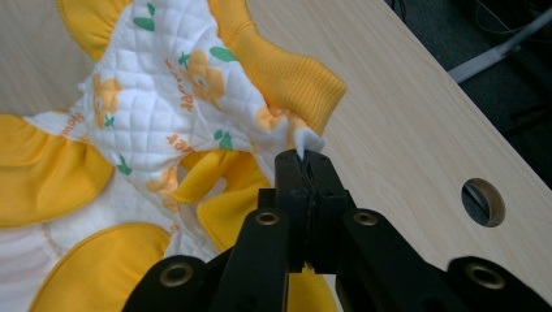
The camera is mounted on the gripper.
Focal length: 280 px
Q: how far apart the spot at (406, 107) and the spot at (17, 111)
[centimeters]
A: I'd say 35.8 cm.
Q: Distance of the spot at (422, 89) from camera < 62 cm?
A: Yes
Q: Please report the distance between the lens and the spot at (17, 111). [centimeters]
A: Depth: 22.6 cm.
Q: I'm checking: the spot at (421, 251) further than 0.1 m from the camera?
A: Yes
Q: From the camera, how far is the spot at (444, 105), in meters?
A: Its depth is about 0.315 m.
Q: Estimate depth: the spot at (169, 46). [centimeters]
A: That's 12.1 cm.
